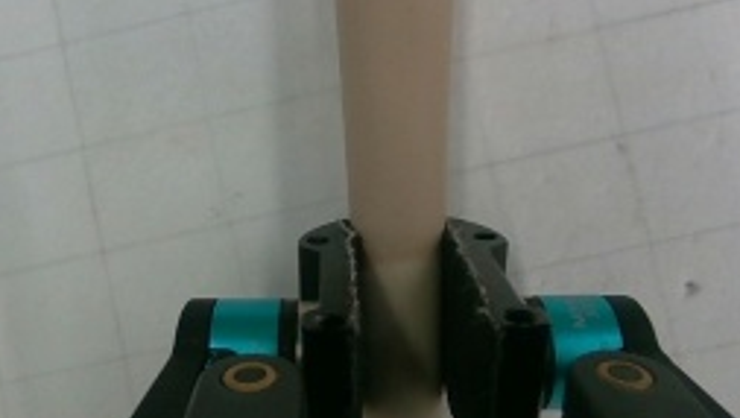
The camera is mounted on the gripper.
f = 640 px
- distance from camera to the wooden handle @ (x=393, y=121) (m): 0.086
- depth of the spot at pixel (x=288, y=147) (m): 0.114
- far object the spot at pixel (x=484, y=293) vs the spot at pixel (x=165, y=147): spot at pixel (x=165, y=147)
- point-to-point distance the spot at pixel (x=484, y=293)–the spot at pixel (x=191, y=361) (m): 0.035
